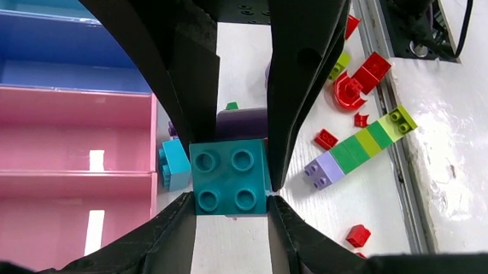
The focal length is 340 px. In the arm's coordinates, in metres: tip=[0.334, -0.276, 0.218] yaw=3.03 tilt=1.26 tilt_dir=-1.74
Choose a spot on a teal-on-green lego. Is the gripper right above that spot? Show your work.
Teal-on-green lego: at (230, 173)
Spot straight below the gripper: (230, 201)
Offset right in the picture ≈ -0.003 m
Offset up in the picture ≈ 0.008 m
Picture right, in the arm's axes = (cos(yaw), sin(yaw)) = (cos(3.03), sin(3.03)) = (-0.994, 0.111)
Picture up, in the arm's axes = (-sin(yaw), cos(yaw)) = (-0.111, -0.994)
Move = offset right * picture right + offset up * picture up = -0.003 * (-0.994, 0.111) + 0.008 * (-0.111, -0.994) = (0.002, -0.008) m
Target = tip + move = (0.334, -0.276) + (0.002, -0.008) = (0.336, -0.284) m
Distance to move = sqrt(0.002^2 + (-0.008)^2) = 0.008 m
Lined up (within 0.02 m)? 0.008 < 0.02, so yes
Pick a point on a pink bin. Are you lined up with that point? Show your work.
Pink bin: at (63, 177)
Spot straight below the gripper: (230, 201)
Offset right in the picture ≈ -0.115 m
Offset up in the picture ≈ 0.047 m
Picture right, in the arm's axes = (cos(yaw), sin(yaw)) = (cos(3.03), sin(3.03)) = (-0.994, 0.111)
Picture up, in the arm's axes = (-sin(yaw), cos(yaw)) = (-0.111, -0.994)
Move = offset right * picture right + offset up * picture up = -0.115 * (-0.994, 0.111) + 0.047 * (-0.111, -0.994) = (0.109, -0.059) m
Target = tip + move = (0.334, -0.276) + (0.109, -0.059) = (0.443, -0.335) m
Distance to move = sqrt(0.109^2 + (-0.059)^2) = 0.124 m
Lined up (within 0.02 m)? 0.124 >= 0.02, so no
